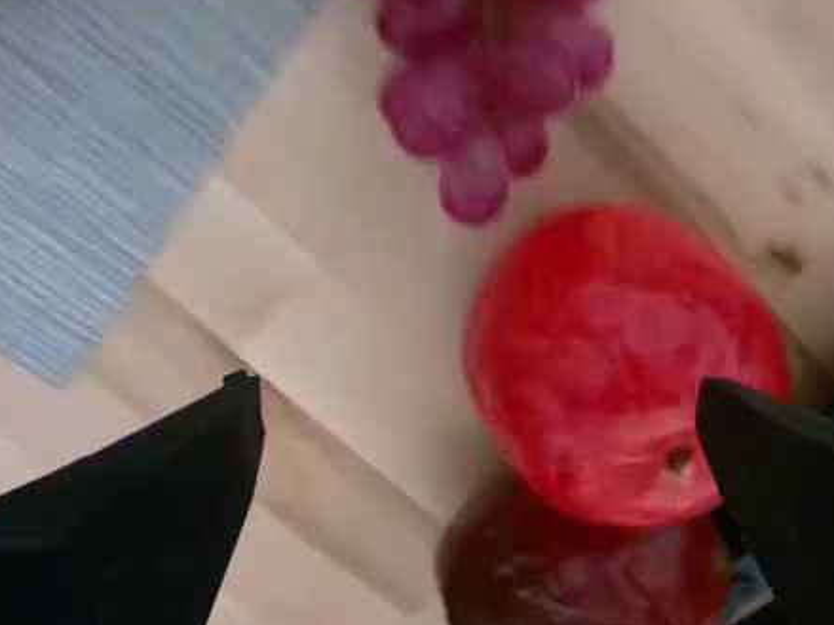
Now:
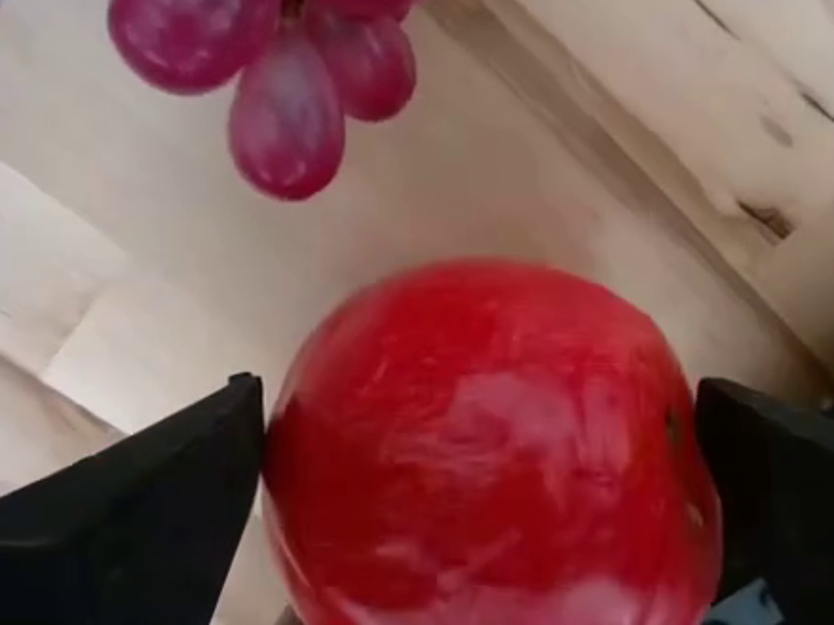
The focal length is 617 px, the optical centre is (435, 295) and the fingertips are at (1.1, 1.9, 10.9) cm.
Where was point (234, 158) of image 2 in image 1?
[440, 200]
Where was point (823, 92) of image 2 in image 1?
[826, 168]
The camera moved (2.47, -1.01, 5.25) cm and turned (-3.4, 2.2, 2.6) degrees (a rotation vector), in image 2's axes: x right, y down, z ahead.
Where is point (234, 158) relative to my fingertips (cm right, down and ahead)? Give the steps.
Same point in image 1: (440, 200)
Lens distortion: small
With the camera's turn undone = (440, 200) rotated by (3.4, -2.2, -2.6) degrees = (411, 162)
Disparity in x = 411 - 234 = 177 px
Pixels from centre = 411 - 435 = -24 px
Depth = (focal length * move right - pixels from centre * move ahead) / disparity = (617 * 2.47 - (-24) * 5.25) / 177 = (1523.99 - (-126)) / 177 = 1649.99 / 177 = 9.3 cm
Right of the camera = (x - centre x) * depth / focal length = (234 - 435) * 9.3 / 617 = -3.0 cm
Down from the camera = (y - centre y) * depth / focal length = (158 - 295) * 9.3 / 617 = -2.1 cm
From the fingertips = (right, down, depth) - fingertips = (-3.0, -2.1, 9.3) - (1.1, 1.9, 10.9) = (-4.1, -4.0, -1.6) cm
Between the fingers? no
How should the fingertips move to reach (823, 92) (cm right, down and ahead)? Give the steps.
Same point in image 1: (826, 168)
Lens distortion: small, but the point shifts too little to triangulate reliably
Estimated depth ~ 12.4 cm
Right of the camera = (x - centre x) * depth / focal length = (823 - 435) * 12.4 / 617 = 7.8 cm
Down from the camera = (y - centre y) * depth / focal length = (92 - 295) * 12.4 / 617 = -4.1 cm
From the fingertips = (right, down, depth) - fingertips = (7.8, -4.1, 12.4) - (1.1, 1.9, 10.9) = (6.7, -6.0, 1.5) cm
Between the fingers? no
